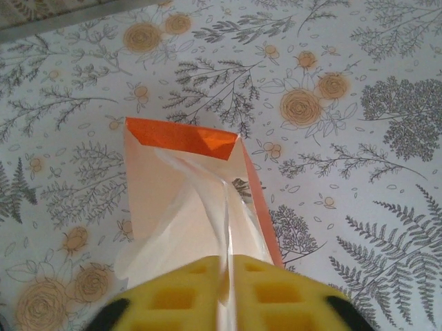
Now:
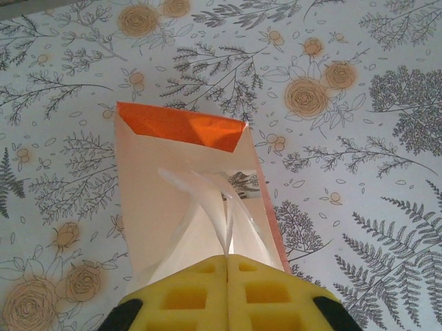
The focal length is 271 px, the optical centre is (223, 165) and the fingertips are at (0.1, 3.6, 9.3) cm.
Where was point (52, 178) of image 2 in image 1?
[63, 186]
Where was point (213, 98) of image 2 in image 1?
[213, 109]
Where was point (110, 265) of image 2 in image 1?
[117, 267]
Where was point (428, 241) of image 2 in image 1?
[419, 243]
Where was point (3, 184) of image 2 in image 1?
[17, 192]
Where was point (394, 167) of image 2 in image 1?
[385, 172]
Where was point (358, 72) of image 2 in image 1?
[350, 83]
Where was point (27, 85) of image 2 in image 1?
[39, 99]
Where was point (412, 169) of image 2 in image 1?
[402, 174]
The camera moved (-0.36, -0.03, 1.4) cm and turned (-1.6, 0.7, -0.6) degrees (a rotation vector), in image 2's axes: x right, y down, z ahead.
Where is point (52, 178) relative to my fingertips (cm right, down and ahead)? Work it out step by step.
Match in image 1: (63, 186)
Lens distortion: small
Without the rotation = (63, 186) rotated by (1.6, -0.7, 0.6) degrees = (59, 177)
Shift in x = 59 − 52 = 7 px, too small to triangulate
Depth by eye ≈ 22.6 cm
Right of the camera = (x − centre x) × depth ÷ focal length = (52 − 223) × 22.6 ÷ 271 = -14.3 cm
Down from the camera = (y − centre y) × depth ÷ focal length = (178 − 165) × 22.6 ÷ 271 = 1.1 cm
Offset = (right, down, depth) − fingertips = (-14.3, 1.1, 22.6) − (0.1, 3.6, 9.3) = (-14.4, -2.5, 13.3) cm
Would closing now pinch that exact spot? no
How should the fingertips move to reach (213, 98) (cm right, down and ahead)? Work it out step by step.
Match in image 1: (213, 109)
Lens distortion: small
Without the rotation = (213, 109) rotated by (1.6, -0.7, 0.6) degrees = (210, 101)
Shift in x = 210 − 213 = -3 px, too small to triangulate
Depth by eye ≈ 24.6 cm
Right of the camera = (x − centre x) × depth ÷ focal length = (213 − 223) × 24.6 ÷ 271 = -0.9 cm
Down from the camera = (y − centre y) × depth ÷ focal length = (98 − 165) × 24.6 ÷ 271 = -6.1 cm
Offset = (right, down, depth) − fingertips = (-0.9, -6.1, 24.6) − (0.1, 3.6, 9.3) = (-1.0, -9.7, 15.3) cm
Would closing now pinch that exact spot? no
